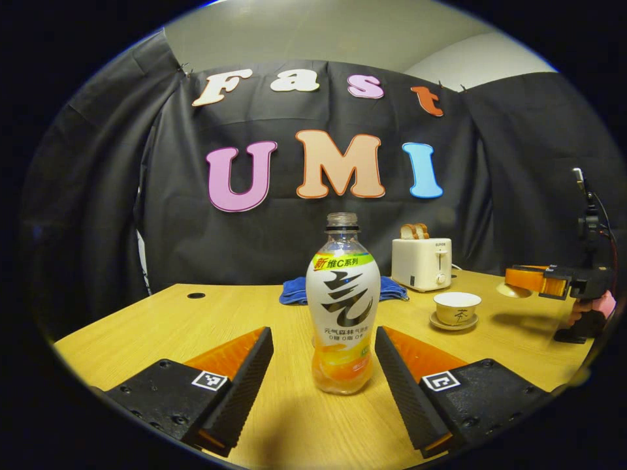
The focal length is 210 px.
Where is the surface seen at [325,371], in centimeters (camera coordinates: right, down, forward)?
(0.9, 14.8, 16.2)

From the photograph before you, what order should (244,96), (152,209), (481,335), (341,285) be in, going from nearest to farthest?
(341,285) < (481,335) < (152,209) < (244,96)

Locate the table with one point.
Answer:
(273,418)

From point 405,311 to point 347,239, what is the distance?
0.350 meters

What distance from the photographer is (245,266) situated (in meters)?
0.799

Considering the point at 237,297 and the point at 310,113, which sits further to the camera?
the point at 310,113

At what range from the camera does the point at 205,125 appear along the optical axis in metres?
0.775

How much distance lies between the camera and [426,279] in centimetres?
51.8

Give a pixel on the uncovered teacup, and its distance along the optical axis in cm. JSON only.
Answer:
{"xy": [457, 308], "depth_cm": 25.2}

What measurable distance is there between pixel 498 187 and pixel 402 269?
904 millimetres

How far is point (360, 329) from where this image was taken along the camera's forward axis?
15.5cm

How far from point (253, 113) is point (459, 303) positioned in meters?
1.069

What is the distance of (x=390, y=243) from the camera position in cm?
83.7

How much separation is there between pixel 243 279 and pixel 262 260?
12.1 cm

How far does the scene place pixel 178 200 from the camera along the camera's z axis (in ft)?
2.422

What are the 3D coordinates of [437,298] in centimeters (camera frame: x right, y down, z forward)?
(22.3, 13.1, 31.3)

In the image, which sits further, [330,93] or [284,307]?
[330,93]

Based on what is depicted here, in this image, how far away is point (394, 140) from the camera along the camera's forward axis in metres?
0.847

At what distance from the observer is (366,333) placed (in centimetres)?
15.9
